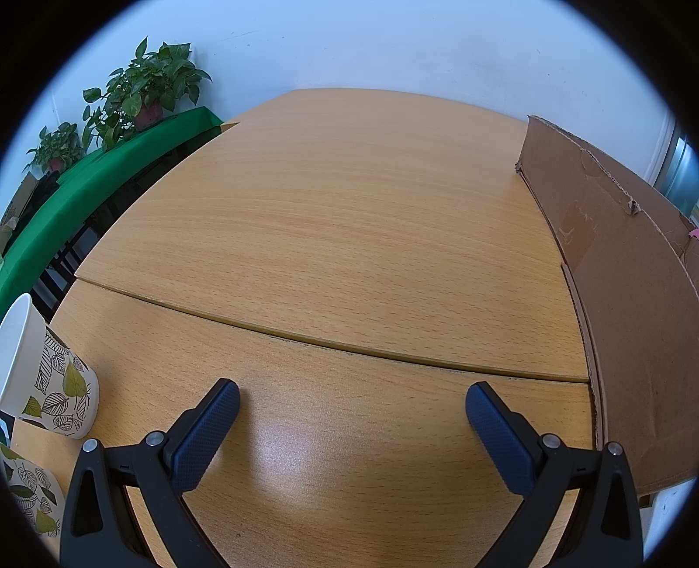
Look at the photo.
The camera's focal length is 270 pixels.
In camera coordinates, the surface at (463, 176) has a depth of 23.3 cm.
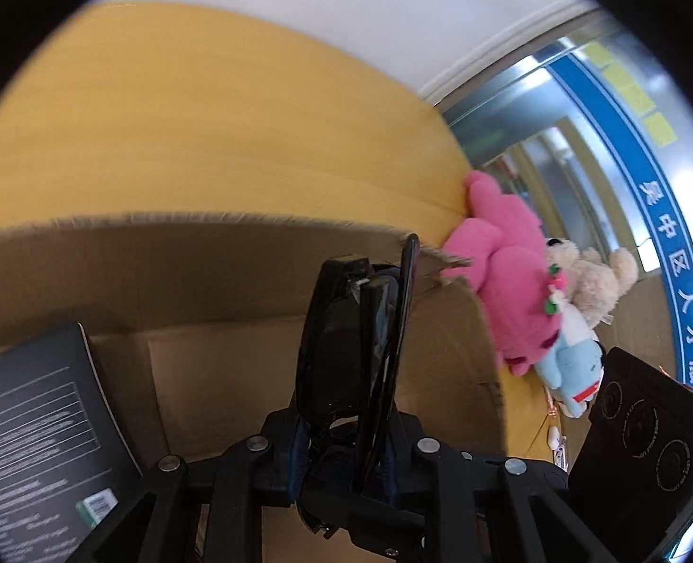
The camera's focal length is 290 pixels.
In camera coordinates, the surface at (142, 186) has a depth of 15.1 cm.
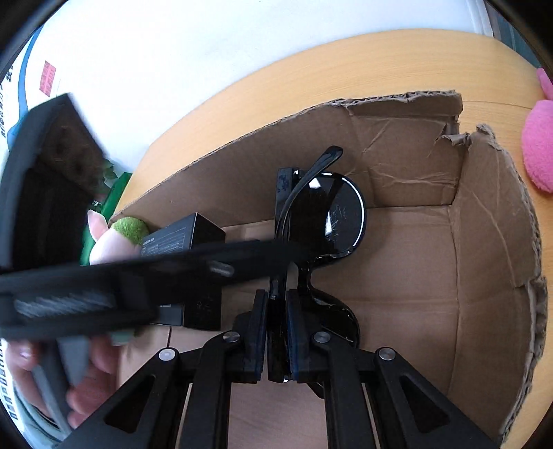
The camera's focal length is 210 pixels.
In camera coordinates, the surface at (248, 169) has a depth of 12.7 cm.
